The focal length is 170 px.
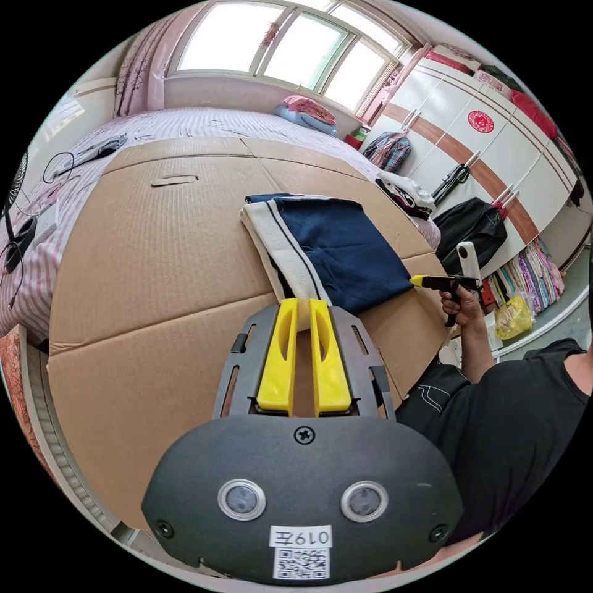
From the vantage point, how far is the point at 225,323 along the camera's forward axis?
0.681 ft

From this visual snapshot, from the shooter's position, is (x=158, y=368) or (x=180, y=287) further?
(x=180, y=287)

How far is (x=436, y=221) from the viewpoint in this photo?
152.4 centimetres

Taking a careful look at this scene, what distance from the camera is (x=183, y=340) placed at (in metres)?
0.18

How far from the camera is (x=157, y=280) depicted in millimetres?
192

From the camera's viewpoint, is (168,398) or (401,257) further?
(401,257)

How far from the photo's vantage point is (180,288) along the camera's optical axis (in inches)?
7.96

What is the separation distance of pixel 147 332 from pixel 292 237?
0.797 ft

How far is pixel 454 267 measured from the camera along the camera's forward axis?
4.695ft

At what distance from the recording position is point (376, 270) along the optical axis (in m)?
0.34

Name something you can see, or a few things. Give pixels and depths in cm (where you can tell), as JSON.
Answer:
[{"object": "bed", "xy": [185, 120]}, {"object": "cardboard sheet", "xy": [154, 247], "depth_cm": 20.9}, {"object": "dark blue athletic skirt", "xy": [336, 251], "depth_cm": 30.6}]

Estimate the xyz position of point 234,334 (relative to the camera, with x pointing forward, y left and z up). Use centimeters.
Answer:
(20.5, 8.1, -4.2)

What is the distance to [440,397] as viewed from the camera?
9.13 inches

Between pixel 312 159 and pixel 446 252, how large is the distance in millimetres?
1791

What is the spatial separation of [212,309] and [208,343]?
0.04 metres

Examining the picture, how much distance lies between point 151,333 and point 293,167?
2.128 ft

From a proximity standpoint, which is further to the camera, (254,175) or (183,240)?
(254,175)

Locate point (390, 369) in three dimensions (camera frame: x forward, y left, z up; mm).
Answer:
(273, -163, -124)
